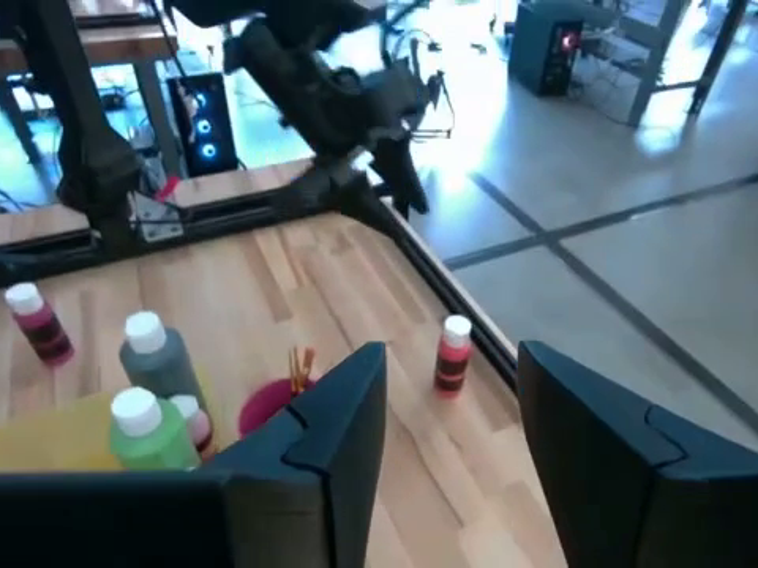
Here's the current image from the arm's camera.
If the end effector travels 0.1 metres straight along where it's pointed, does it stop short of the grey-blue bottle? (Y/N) Y
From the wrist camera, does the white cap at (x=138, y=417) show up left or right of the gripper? Left
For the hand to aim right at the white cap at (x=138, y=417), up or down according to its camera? Down
